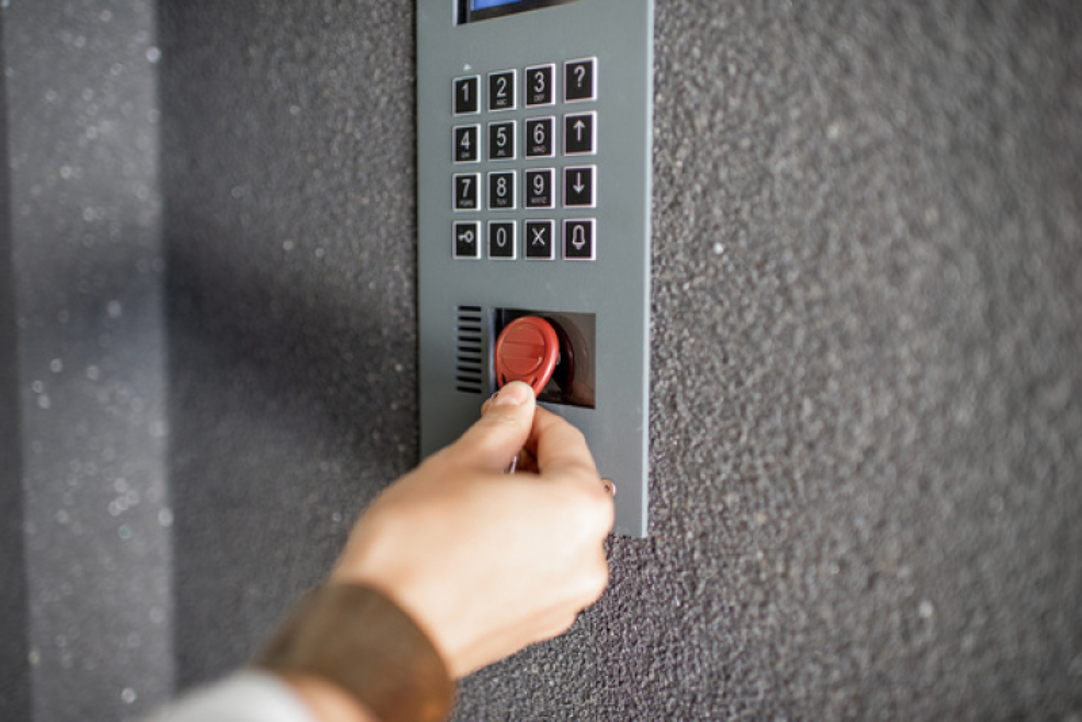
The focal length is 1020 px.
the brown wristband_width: 3.4 cm
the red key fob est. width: 3.0 cm
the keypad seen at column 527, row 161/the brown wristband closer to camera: the brown wristband
